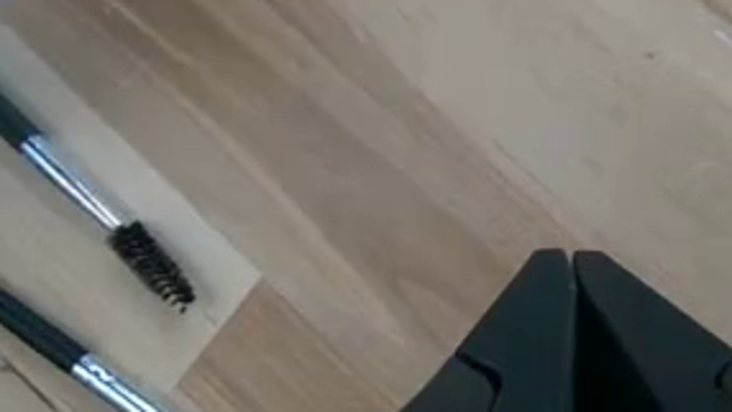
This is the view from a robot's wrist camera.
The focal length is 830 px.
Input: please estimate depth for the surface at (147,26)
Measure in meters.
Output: ~0.192m
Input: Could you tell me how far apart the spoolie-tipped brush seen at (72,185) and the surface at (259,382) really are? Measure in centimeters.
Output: ~6.2cm
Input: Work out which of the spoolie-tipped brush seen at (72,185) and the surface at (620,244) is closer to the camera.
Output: the surface at (620,244)
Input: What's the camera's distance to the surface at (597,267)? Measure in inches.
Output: ~3.8in
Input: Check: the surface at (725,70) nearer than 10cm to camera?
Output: no
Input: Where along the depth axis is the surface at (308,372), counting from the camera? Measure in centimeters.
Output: ~18.0cm
